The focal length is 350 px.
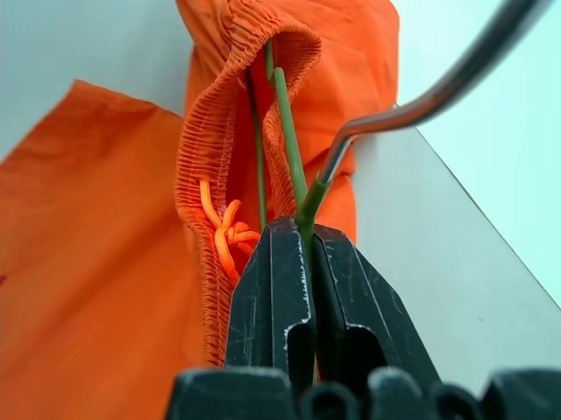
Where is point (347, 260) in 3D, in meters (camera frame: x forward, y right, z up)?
(0.071, 0.014, -0.010)

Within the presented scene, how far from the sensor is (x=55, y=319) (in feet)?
0.752

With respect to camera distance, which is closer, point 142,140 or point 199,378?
point 199,378

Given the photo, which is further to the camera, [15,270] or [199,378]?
[15,270]

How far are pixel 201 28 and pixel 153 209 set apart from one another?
0.414 feet

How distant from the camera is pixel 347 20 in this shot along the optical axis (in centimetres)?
20.9

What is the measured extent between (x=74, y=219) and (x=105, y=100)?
3.72 inches

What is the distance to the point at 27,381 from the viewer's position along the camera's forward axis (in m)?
0.216

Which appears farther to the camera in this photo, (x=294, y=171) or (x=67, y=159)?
(x=67, y=159)

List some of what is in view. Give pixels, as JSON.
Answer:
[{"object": "thin olive-grey wire hanger", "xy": [289, 139]}]

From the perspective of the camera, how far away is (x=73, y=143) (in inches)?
10.32

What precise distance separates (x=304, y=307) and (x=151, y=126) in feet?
0.726

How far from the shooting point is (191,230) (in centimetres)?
13.2

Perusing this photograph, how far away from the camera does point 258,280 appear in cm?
6.6

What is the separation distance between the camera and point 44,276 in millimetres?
238

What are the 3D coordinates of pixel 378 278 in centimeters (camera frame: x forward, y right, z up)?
(6.8, 2.0, -1.4)

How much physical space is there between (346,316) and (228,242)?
0.073m

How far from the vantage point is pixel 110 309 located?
0.219 metres
